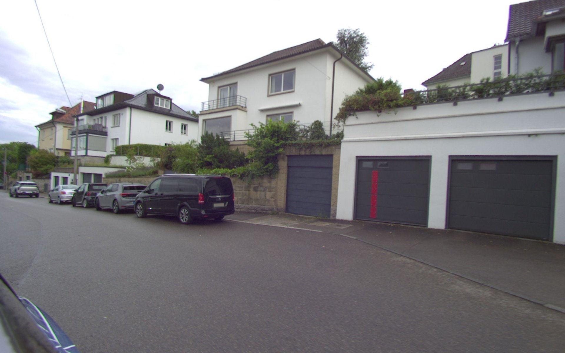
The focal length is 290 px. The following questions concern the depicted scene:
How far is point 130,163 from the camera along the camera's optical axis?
1064 inches

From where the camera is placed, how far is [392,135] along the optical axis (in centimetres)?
1093

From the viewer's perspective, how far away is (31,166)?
4159cm

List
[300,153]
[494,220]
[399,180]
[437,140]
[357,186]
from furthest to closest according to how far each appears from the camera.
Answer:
[300,153], [357,186], [399,180], [437,140], [494,220]

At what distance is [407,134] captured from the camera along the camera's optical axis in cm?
1065

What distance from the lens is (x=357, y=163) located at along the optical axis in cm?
1168

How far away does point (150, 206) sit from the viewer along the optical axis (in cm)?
1226

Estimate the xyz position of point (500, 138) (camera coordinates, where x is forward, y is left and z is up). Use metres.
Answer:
(8.83, -6.68, 1.07)

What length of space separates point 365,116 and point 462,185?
4235 millimetres

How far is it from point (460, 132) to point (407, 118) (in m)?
1.83

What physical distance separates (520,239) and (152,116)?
40.9 m

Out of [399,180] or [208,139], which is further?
[208,139]

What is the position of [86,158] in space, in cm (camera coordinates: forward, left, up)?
(3875, 2522, 221)

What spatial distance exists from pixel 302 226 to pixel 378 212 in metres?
2.98

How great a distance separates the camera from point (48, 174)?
41184 millimetres

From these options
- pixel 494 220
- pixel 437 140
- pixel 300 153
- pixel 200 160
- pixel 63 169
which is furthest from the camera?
pixel 63 169

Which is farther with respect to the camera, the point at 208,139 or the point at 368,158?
the point at 208,139

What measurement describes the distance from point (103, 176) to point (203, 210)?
21.0 meters

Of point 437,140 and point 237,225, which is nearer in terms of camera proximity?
point 437,140

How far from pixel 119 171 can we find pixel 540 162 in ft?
91.4

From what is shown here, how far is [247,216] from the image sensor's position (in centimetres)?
1352

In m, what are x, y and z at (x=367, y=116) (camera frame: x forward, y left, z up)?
(11.67, -3.57, 2.27)

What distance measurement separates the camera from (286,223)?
11475 millimetres
